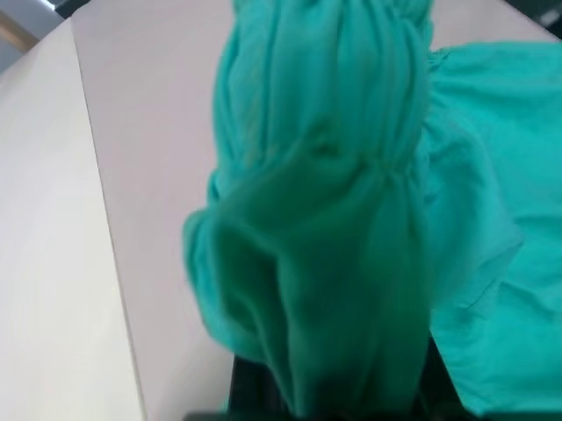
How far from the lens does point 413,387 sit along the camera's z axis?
6.4 cm

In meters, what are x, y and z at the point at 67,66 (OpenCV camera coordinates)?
(-0.291, -0.199, 0.475)

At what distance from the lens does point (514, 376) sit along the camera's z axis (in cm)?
13.8

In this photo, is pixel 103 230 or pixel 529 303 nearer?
pixel 529 303

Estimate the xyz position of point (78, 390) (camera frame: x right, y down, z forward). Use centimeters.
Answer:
(-15.6, 14.2, 26.7)

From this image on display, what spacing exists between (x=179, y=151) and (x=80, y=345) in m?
0.187

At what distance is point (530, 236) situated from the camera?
0.160 m

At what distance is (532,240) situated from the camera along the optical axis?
0.160 meters

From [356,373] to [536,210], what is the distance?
156mm

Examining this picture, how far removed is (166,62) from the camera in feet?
1.274

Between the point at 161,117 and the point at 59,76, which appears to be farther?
the point at 59,76

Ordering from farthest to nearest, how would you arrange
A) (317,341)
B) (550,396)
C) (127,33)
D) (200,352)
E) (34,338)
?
1. (127,33)
2. (34,338)
3. (200,352)
4. (550,396)
5. (317,341)

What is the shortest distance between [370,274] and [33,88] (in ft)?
1.910

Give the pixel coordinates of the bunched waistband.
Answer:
[325, 175]

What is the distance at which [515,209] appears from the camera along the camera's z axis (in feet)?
0.542

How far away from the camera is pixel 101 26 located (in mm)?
480

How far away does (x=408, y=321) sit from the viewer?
0.071 meters

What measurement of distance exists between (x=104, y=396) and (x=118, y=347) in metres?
0.035
